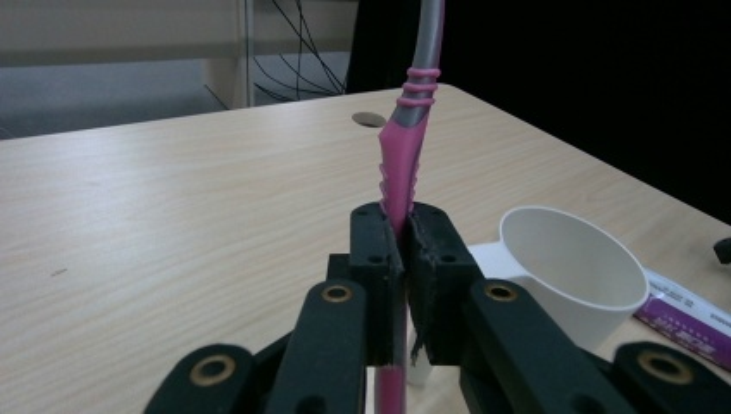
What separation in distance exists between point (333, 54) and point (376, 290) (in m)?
1.909

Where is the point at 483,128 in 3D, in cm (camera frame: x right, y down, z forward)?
(18.0, -11.7, 56.1)

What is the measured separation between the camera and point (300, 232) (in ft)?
1.033

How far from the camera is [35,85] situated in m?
1.755

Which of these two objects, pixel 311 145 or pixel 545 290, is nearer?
pixel 545 290

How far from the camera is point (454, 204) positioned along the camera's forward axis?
38.7 centimetres

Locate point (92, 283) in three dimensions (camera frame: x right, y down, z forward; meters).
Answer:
(-0.176, 0.050, 0.240)

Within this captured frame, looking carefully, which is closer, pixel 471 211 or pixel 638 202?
pixel 471 211

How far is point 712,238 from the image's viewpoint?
0.414 metres

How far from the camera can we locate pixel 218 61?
1791 mm

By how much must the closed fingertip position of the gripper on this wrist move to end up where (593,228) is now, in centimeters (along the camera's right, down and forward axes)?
(12.3, 0.6, 10.3)

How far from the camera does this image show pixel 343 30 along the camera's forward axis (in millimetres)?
1731

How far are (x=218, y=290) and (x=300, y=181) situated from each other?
15.0 centimetres

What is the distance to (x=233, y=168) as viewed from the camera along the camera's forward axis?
0.372 metres

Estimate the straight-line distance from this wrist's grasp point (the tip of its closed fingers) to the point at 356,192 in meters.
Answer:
0.265

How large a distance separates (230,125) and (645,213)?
1.649 ft

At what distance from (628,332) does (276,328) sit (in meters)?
0.265

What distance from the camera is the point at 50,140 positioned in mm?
359

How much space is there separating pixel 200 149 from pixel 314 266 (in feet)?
0.656

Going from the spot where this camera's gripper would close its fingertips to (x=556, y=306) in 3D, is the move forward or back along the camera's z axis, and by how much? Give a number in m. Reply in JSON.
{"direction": "forward", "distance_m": 0.055}

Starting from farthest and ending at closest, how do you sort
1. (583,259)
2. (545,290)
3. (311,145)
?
1. (311,145)
2. (583,259)
3. (545,290)

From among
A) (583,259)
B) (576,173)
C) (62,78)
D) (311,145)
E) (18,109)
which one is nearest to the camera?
(583,259)

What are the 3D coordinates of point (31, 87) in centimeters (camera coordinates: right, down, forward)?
(-156.0, -56.0, 174.2)

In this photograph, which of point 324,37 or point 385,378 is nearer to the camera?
point 385,378

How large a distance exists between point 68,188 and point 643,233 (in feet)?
1.844

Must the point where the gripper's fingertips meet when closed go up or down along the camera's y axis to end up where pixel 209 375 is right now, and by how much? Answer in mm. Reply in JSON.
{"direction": "down", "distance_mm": 18}

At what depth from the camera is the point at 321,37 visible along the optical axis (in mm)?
1693
